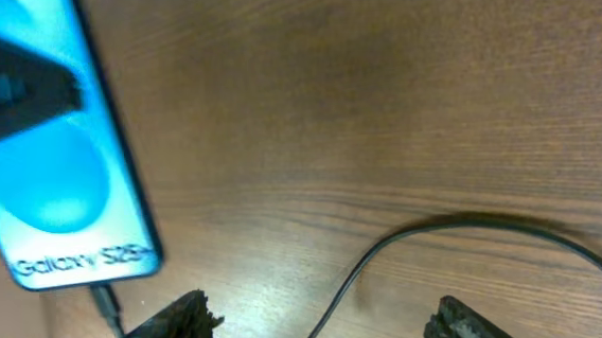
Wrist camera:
**In the end effector's frame, what displacement reaches the phone located at (63, 175)? Roughly is fine.**
left by 11 cm / up by 1 cm / forward by 6 cm

**how far r the fingers from the charger located at (409, 230)
Roughly is fine.**
~14 cm

